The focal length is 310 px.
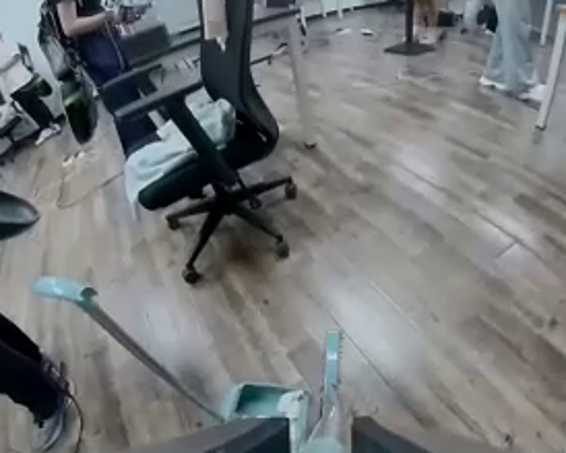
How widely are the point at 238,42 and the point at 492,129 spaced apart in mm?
1605

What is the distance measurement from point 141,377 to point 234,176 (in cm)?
79.8

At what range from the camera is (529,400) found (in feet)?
2.15

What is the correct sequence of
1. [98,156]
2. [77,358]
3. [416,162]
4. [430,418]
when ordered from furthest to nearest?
[98,156]
[416,162]
[77,358]
[430,418]

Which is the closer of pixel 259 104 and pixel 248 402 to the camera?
pixel 248 402

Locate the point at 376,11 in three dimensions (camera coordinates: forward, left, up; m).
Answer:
(5.060, -1.601, 3.997)

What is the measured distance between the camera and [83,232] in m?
1.82

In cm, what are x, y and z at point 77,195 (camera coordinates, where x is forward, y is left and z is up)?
(222.3, 156.9, 26.1)

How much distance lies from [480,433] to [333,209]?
1.06 m

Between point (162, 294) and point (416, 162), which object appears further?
point (416, 162)

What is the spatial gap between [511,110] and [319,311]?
6.475 feet

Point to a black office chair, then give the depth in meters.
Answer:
(209, 154), 0.961 meters

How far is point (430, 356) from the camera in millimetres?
846

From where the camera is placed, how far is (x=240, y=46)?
924 millimetres

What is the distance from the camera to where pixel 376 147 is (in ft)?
5.66

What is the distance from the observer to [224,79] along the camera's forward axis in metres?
1.10

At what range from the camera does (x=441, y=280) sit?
1.03m

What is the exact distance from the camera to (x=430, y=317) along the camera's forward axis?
0.94 metres
